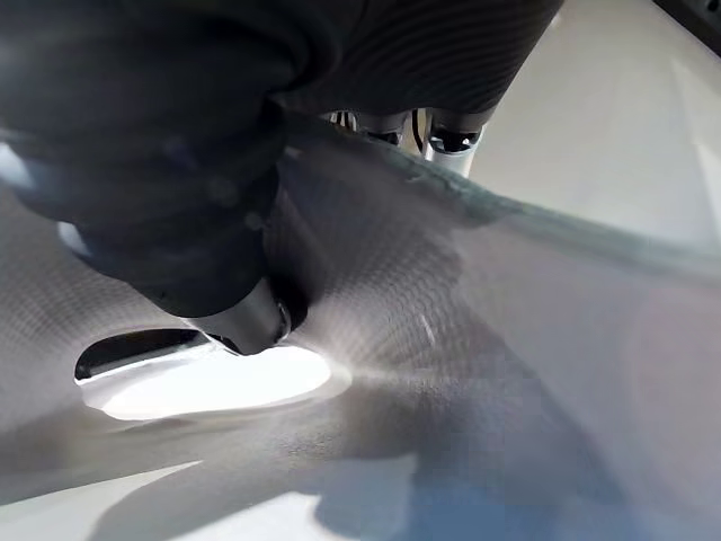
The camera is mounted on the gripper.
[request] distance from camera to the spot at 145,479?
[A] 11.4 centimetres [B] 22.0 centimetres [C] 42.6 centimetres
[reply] A
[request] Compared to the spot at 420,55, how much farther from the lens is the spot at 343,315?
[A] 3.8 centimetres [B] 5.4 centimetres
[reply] B
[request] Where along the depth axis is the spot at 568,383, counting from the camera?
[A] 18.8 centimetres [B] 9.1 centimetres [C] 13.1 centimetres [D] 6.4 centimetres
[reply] B
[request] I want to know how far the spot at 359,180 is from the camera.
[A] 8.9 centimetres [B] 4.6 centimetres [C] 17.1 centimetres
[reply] A
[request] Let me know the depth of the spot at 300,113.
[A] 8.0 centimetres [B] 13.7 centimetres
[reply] A
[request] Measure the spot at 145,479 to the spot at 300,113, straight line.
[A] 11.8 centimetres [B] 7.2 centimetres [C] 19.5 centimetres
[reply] A
